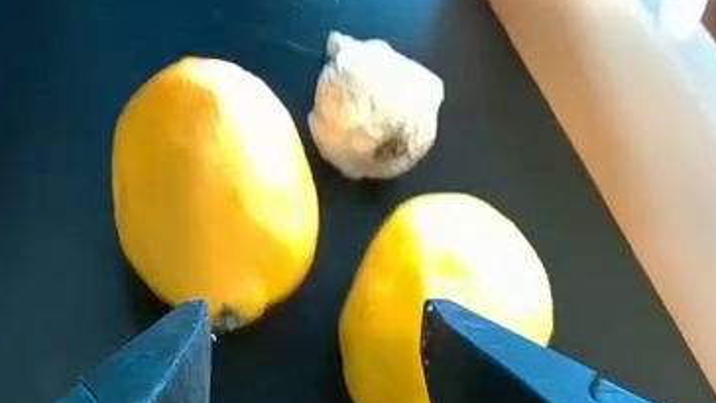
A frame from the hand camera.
depth of point (237, 256)	147mm.
the garlic bulb at pixel (374, 103) depth from viewpoint	191mm.
3D distance between the garlic bulb at pixel (374, 103) and point (237, 256)	69mm.
point (709, 154) camera depth	195mm.
distance camera to point (311, 346)	181mm.
point (305, 315)–point (311, 346) distance	9mm.
camera-to-point (333, 30) distance	247mm.
